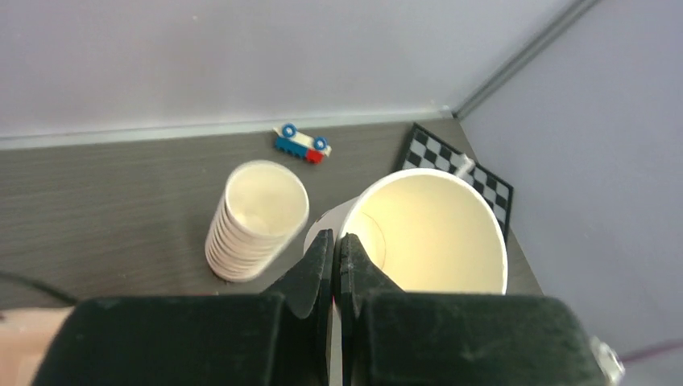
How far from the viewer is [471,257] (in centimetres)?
17.3

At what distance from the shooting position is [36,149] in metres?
0.531

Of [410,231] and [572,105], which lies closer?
[410,231]

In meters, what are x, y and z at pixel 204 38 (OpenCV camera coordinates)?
(-0.194, -0.224, 0.492)

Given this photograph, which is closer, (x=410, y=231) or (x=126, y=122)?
(x=410, y=231)

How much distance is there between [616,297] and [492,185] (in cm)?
34.4

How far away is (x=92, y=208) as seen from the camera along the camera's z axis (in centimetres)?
52.7

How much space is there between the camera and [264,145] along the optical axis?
691mm

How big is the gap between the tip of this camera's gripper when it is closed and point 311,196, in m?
0.536

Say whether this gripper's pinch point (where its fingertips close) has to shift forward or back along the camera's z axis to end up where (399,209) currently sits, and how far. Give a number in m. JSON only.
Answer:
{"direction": "forward", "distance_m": 0.043}

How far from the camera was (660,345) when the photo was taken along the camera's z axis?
26.14 inches

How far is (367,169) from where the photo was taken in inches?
30.21

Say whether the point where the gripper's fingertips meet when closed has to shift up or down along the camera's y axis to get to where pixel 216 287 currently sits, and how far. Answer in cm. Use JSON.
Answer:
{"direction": "down", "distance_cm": 12.8}

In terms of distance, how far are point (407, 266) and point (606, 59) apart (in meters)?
0.738

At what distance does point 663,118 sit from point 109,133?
0.969m

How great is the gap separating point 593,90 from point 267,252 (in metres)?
0.725

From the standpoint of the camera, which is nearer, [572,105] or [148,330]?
[148,330]

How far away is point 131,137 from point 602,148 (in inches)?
35.49

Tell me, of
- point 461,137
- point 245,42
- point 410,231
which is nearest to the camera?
point 410,231

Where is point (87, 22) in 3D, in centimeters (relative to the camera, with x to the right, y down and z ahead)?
(-30.6, -20.9, 41.5)

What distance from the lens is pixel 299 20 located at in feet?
1.705

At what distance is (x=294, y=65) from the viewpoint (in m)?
0.604

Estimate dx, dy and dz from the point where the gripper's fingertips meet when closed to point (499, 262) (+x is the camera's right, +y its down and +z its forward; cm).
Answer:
(7.6, 1.4, 1.3)

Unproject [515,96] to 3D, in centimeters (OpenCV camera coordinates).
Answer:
(42.6, -24.1, 84.7)

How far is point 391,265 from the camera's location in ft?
0.693

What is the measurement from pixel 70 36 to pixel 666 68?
917 millimetres

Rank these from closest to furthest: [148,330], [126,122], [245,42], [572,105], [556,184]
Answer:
[148,330] < [245,42] < [126,122] < [572,105] < [556,184]
